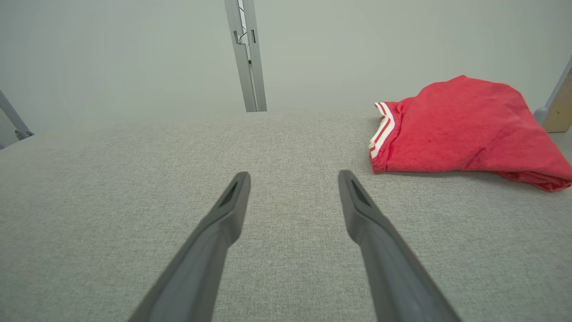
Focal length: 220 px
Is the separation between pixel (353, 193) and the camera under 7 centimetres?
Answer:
no
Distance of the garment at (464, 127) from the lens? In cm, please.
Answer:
25.6 centimetres
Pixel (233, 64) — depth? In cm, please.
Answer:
70.7 centimetres
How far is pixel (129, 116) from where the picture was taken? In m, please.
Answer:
0.832 metres
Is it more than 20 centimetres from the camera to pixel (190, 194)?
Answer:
yes
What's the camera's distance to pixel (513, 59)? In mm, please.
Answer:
644 millimetres
